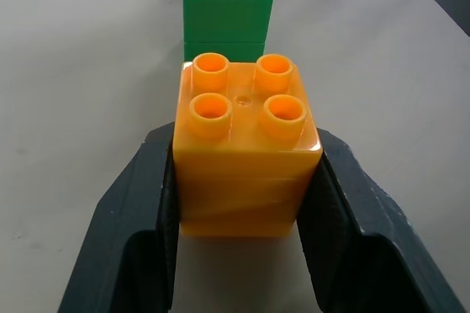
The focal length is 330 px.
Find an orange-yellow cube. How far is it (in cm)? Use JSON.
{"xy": [247, 146], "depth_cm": 7.0}
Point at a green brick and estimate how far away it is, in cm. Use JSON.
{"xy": [226, 2], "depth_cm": 11.6}
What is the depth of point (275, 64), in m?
0.088
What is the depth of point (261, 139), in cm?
7.1
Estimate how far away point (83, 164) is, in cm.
11.0
